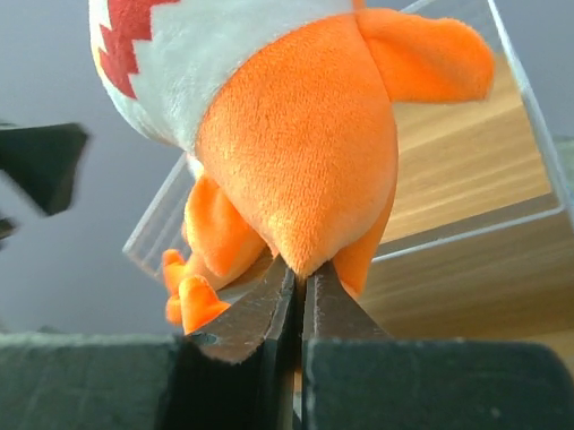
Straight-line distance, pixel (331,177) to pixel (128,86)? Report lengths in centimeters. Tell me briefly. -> The Euclidean distance from pixel (331,177) to pixel (128,86) measures 7.3 cm.
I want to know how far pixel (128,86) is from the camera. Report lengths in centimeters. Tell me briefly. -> Pixel (128,86) lies at roughly 14.3 cm from the camera.
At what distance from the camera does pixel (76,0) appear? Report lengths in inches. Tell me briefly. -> Pixel (76,0) has a depth from the camera of 23.6 in.
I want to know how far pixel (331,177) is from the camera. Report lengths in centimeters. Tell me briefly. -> In this image, the depth of pixel (331,177) is roughly 11.8 cm.
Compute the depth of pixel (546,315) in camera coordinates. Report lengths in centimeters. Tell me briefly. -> The depth of pixel (546,315) is 35.1 cm.
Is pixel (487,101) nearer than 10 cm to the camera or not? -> nope
